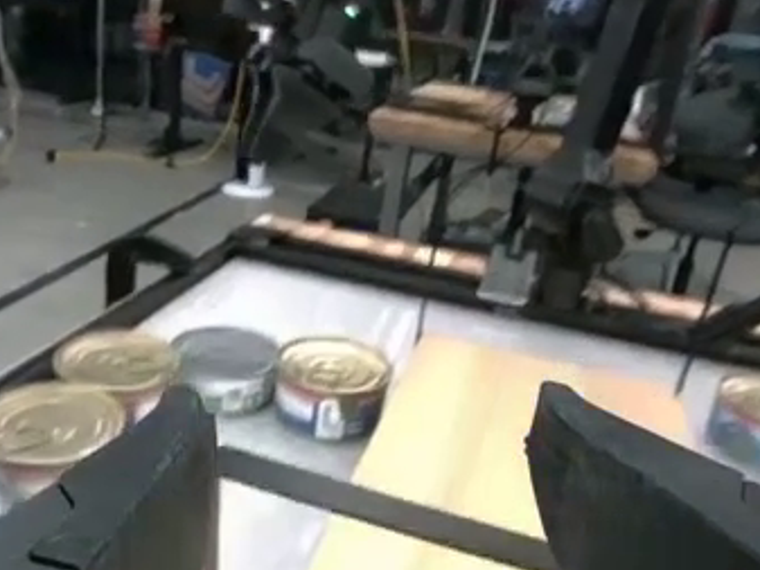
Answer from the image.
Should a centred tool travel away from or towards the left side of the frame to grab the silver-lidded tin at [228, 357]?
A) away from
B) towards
B) towards
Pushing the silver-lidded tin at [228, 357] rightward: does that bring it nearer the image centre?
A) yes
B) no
A) yes
